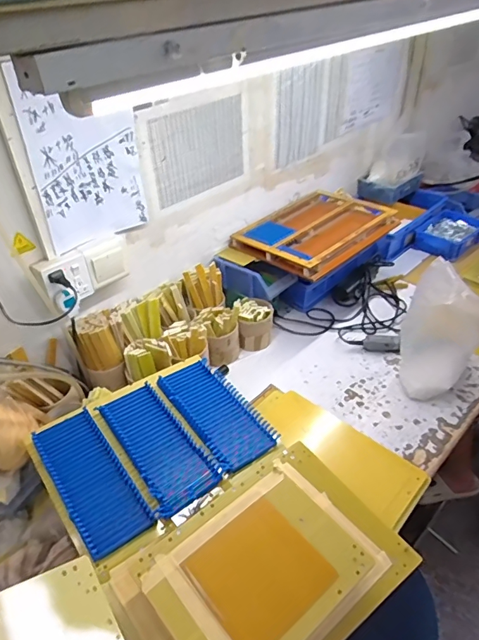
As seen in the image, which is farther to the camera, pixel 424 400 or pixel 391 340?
pixel 391 340

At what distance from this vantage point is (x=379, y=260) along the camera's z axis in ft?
4.61

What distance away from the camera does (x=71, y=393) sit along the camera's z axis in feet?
2.93

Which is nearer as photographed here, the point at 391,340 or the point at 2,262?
the point at 2,262

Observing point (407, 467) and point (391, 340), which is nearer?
point (407, 467)

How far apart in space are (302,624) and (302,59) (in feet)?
3.69

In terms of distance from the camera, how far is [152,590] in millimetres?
512

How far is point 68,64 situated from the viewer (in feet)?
1.42

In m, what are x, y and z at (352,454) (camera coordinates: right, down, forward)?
(0.207, 0.246, 0.811)

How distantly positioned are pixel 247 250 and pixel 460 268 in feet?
2.18

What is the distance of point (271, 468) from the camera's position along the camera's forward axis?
659 mm

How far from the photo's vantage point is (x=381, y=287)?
135.4 centimetres

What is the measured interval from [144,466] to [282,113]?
916mm

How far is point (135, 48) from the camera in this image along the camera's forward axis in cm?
47.5

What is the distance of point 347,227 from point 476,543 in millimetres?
1233

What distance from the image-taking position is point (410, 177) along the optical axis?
1.56 meters

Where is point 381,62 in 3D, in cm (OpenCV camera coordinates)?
(40.8, -73.9, 136.2)

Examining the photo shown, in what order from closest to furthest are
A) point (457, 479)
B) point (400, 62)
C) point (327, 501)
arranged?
point (327, 501), point (400, 62), point (457, 479)

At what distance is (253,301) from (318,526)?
0.61 metres

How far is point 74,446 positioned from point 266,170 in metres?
0.82

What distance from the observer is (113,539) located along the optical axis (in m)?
0.60

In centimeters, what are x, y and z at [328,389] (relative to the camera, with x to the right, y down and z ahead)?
(19.9, 15.7, 100.7)

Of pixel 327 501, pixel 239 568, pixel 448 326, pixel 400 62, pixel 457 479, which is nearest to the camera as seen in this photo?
pixel 239 568
